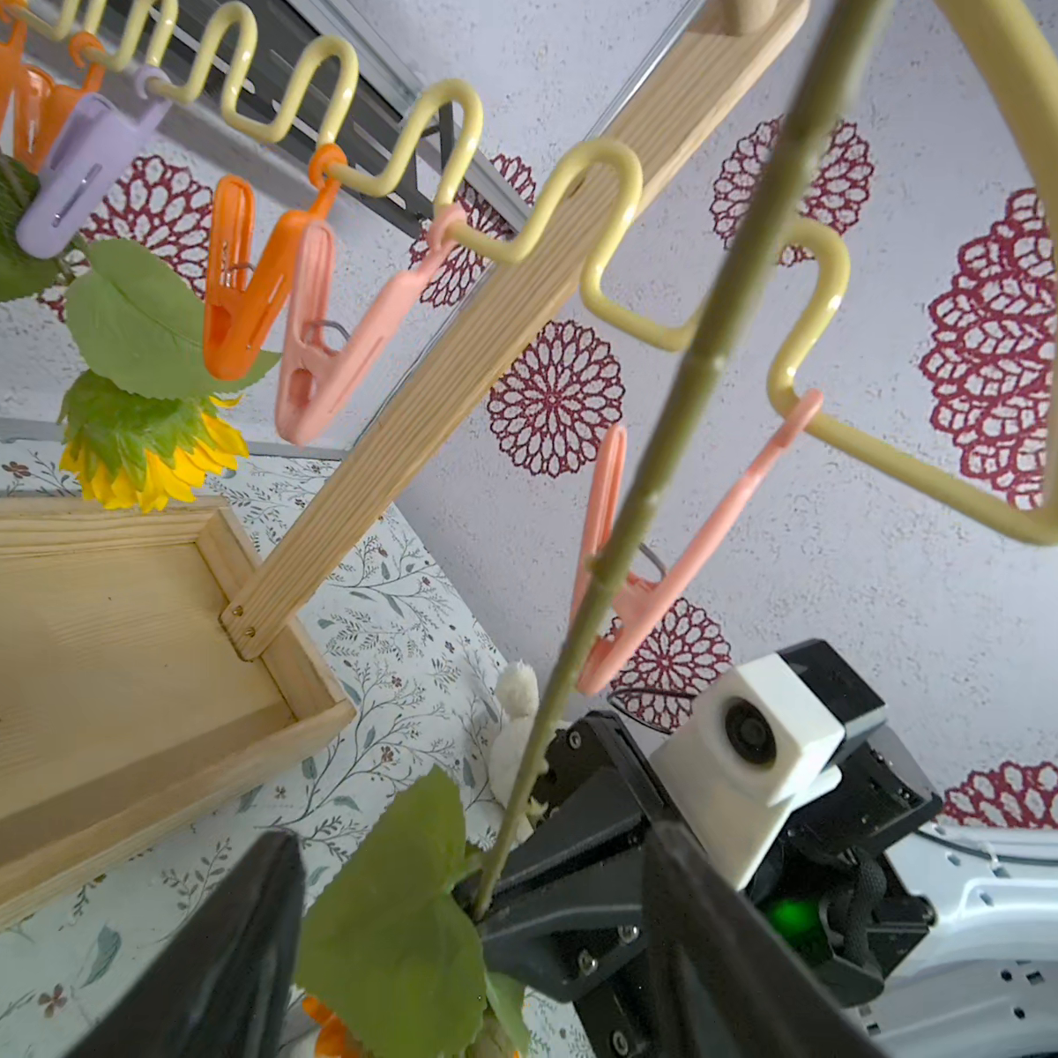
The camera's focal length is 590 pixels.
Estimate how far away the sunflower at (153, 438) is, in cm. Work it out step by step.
Physical span ≈ 5.0 cm
Edge pixels: (140, 509), (161, 399)
Span in the image = √((161 - 140)² + (509 - 399)²) = 112 px
Depth = focal length × physical span / span in the image = 590 × 5.0 / 112 = 26.3 cm
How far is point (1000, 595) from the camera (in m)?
0.627
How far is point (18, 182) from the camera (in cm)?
21.2
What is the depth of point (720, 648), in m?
0.759
